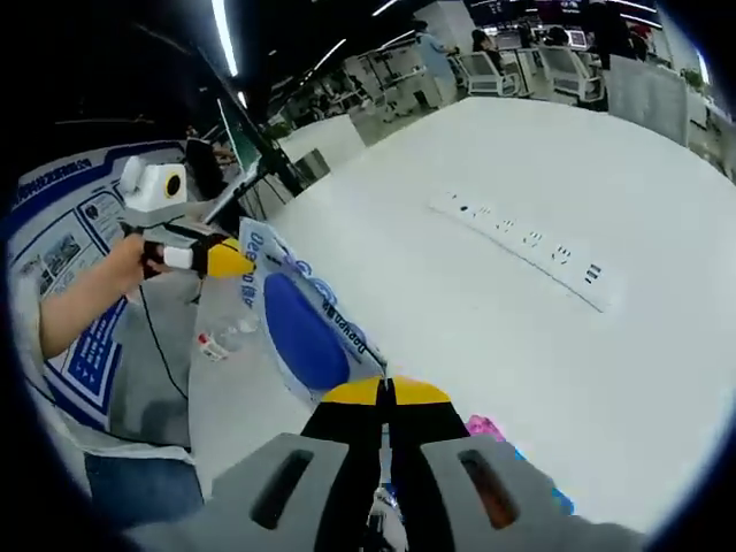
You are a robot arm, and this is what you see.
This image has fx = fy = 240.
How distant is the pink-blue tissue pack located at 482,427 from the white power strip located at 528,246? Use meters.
They're about 0.195 meters apart.
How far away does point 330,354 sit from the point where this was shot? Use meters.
About 0.154 meters.
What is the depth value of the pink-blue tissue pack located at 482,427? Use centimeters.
Somewhere near 13.4 centimeters.
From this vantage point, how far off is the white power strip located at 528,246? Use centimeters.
23.6 centimeters from the camera.
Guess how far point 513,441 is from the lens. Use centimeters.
Roughly 12.9 centimeters from the viewpoint.
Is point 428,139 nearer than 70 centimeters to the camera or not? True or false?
True.
